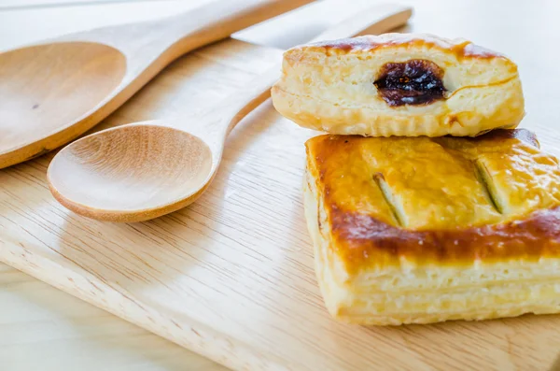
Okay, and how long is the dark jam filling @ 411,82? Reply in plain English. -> Estimated 1.9 cm.
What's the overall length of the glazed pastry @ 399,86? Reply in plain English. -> About 7.0 cm, I think.
